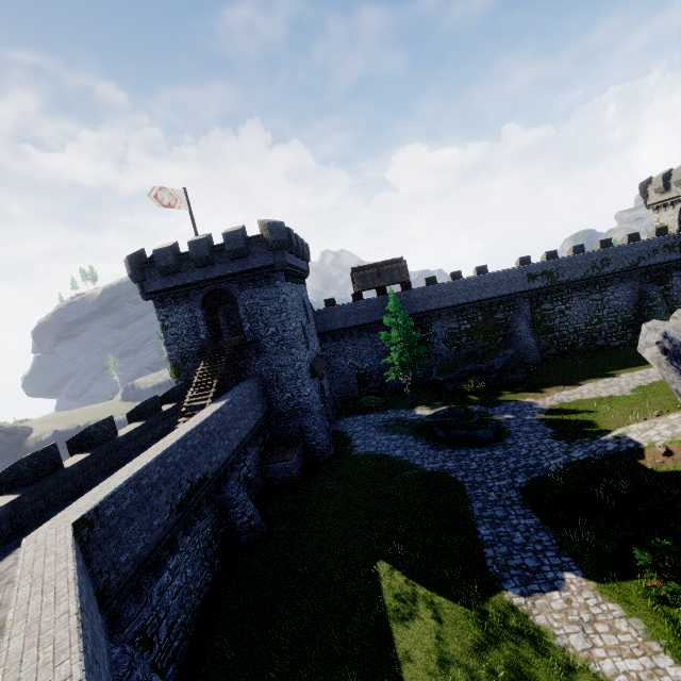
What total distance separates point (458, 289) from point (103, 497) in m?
34.5

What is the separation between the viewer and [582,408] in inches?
931

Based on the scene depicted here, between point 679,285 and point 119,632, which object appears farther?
point 679,285

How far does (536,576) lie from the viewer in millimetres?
11773

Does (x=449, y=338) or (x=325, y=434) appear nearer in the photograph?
(x=325, y=434)

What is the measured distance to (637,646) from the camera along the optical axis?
9172 mm

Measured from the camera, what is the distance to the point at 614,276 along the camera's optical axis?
35.4 m

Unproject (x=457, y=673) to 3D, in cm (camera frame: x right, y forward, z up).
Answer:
(338, 989, -966)

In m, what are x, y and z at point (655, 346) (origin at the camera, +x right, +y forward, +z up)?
(16.58, 17.89, -0.31)

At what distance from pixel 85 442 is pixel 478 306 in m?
35.1

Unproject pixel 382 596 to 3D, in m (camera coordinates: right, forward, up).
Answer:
(1.57, 12.73, -9.56)

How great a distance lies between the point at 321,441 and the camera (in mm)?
24609

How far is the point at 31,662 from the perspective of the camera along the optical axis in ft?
16.1

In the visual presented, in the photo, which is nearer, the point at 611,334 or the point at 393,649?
the point at 393,649

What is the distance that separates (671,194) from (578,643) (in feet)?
156

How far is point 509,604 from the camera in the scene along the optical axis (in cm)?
1109

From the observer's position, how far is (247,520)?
17000 millimetres

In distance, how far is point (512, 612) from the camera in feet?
35.4

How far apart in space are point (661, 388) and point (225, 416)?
28747 mm

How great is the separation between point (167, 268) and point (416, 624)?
23.9 metres

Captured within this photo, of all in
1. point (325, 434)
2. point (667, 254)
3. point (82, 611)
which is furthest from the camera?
point (667, 254)

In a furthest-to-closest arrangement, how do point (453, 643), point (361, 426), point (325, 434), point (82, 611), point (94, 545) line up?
point (361, 426), point (325, 434), point (453, 643), point (94, 545), point (82, 611)

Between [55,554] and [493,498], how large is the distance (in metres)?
16.3
